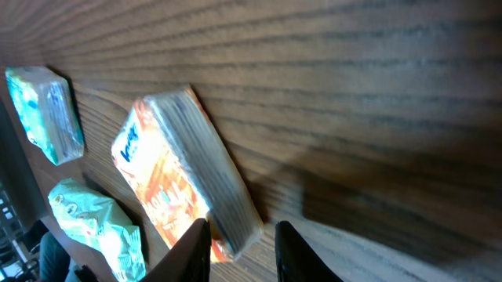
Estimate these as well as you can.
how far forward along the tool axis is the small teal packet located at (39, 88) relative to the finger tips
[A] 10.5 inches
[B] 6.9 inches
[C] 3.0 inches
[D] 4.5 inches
D
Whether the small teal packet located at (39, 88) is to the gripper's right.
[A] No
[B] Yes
A
